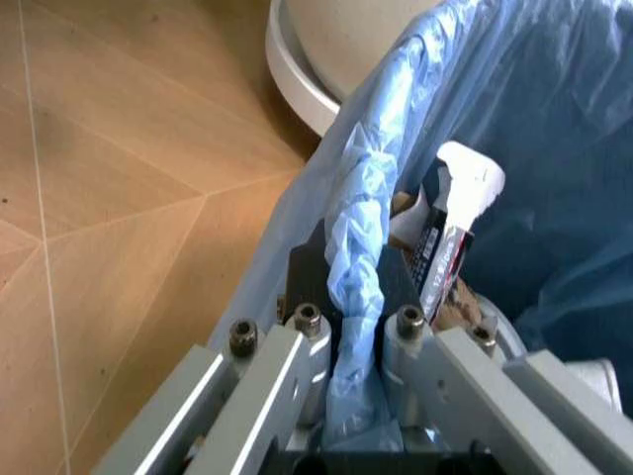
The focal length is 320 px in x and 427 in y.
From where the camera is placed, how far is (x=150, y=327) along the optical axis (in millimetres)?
396

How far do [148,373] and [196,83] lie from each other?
1.284 feet

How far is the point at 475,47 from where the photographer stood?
6.30 inches

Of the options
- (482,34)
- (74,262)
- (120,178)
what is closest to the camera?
(482,34)

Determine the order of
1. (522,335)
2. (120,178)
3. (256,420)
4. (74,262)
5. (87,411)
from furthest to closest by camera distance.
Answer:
1. (120,178)
2. (74,262)
3. (87,411)
4. (522,335)
5. (256,420)

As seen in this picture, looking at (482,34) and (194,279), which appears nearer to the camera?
(482,34)

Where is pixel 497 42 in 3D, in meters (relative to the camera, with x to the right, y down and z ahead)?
(0.092, -0.074, 0.160)

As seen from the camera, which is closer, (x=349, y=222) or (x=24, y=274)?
(x=349, y=222)

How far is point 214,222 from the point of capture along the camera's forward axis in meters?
0.478

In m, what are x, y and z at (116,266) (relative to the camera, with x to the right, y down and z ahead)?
(-0.257, 0.027, 0.413)

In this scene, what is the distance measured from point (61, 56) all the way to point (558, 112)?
67.7 centimetres

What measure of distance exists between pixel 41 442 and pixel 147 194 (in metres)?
0.251

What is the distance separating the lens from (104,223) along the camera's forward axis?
0.432 m

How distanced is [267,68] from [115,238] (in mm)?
384

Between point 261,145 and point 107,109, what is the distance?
9.69 inches

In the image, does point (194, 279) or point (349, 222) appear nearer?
point (349, 222)

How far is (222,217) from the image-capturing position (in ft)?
1.590

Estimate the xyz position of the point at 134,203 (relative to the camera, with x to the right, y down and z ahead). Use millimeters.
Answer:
(-258, -38, 456)

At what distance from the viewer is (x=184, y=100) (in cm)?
55.9

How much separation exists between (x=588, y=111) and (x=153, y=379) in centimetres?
42.7

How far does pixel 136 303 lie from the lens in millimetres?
402

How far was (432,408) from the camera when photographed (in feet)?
0.270

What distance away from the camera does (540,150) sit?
0.190 meters
